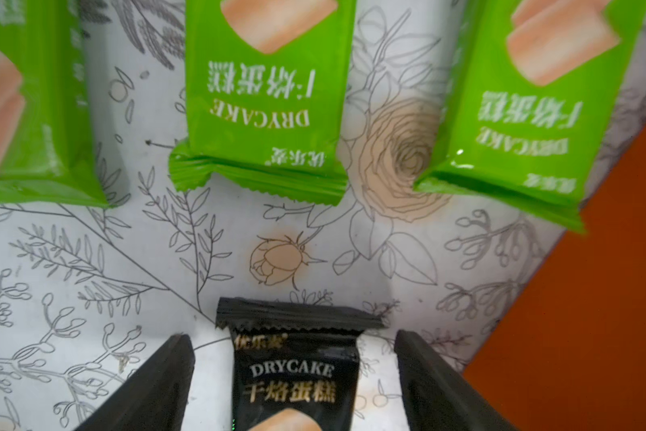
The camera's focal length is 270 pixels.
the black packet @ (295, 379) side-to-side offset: right by 0.3 centimetres
